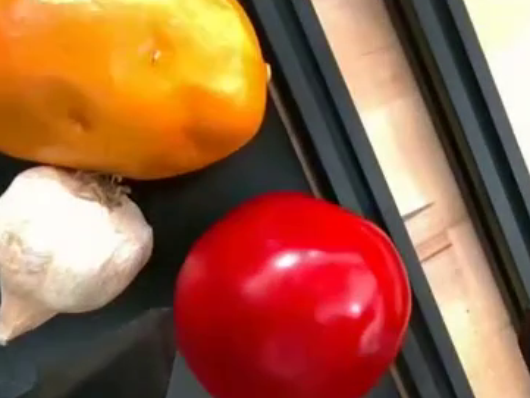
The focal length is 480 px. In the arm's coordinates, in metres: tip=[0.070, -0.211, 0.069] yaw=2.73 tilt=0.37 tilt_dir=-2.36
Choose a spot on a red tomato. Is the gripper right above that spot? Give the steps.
Red tomato: pixel (291, 307)
Spot straight below the gripper: (341, 314)
Error right in the image ~ -0.013 m
Error up in the image ~ 0.002 m
Image right, in the arm's axes = (cos(yaw), sin(yaw)) = (cos(2.73), sin(2.73)) = (-0.916, 0.400)
Image up, in the arm's axes = (-sin(yaw), cos(yaw)) = (-0.400, -0.916)
Move = error right * image right + error up * image up = -0.013 * (-0.916, 0.400) + 0.002 * (-0.400, -0.916) = (0.011, -0.007) m
New position = tip + move = (0.070, -0.211) + (0.011, -0.007) = (0.081, -0.218) m
Distance to move = sqrt(0.011**2 + (-0.007)**2) = 0.013 m
Lined up (within 0.02 m)? 0.013 < 0.02, so yes
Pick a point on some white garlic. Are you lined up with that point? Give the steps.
White garlic: pixel (65, 244)
Spot straight below the gripper: (341, 314)
Error right in the image ~ -0.077 m
Error up in the image ~ 0.017 m
Image right, in the arm's axes = (cos(yaw), sin(yaw)) = (cos(2.73), sin(2.73)) = (-0.916, 0.400)
Image up, in the arm's axes = (-sin(yaw), cos(yaw)) = (-0.400, -0.916)
Move = error right * image right + error up * image up = -0.077 * (-0.916, 0.400) + 0.017 * (-0.400, -0.916) = (0.064, -0.046) m
New position = tip + move = (0.070, -0.211) + (0.064, -0.046) = (0.134, -0.257) m
Distance to move = sqrt(0.064**2 + (-0.046)**2) = 0.079 m
Lined up (within 0.02 m)? 0.079 >= 0.02, so no
